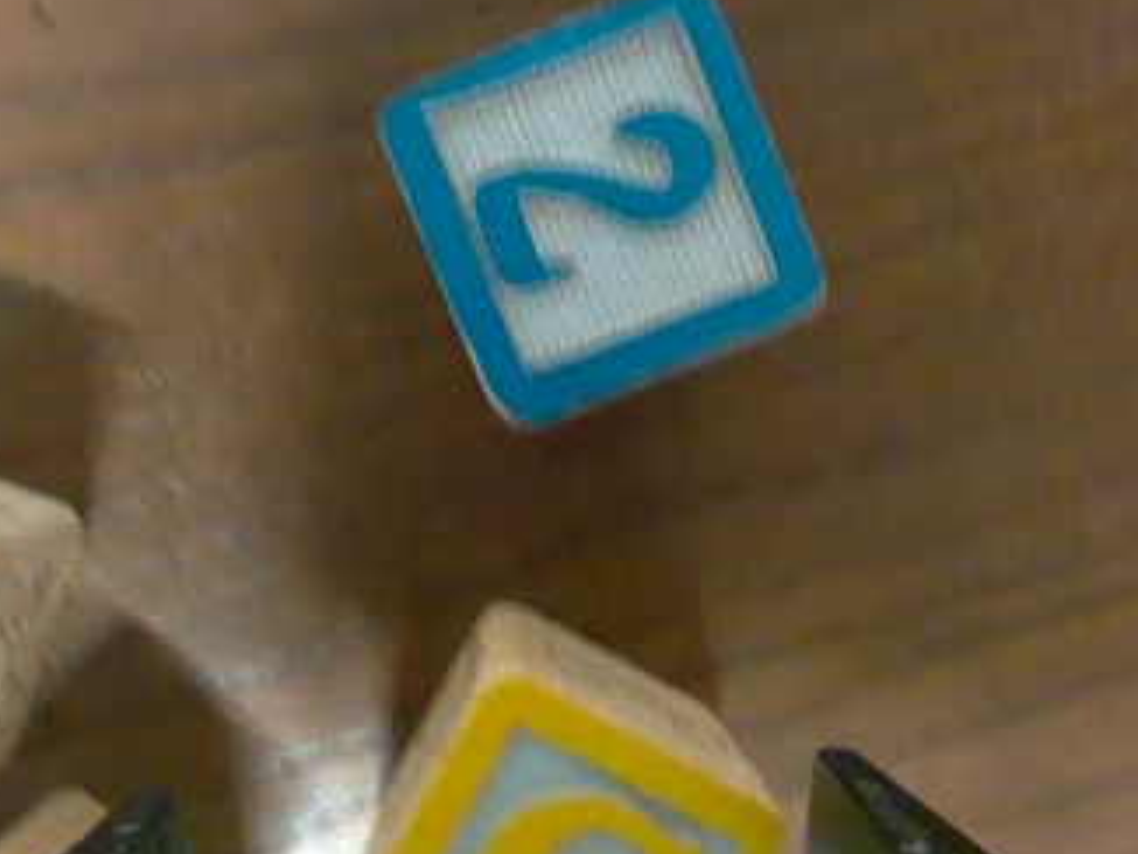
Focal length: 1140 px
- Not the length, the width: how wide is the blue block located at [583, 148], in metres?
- The blue block located at [583, 148] has a width of 0.030m.
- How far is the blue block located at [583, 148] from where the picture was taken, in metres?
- The blue block located at [583, 148] appears at a camera distance of 0.095m.
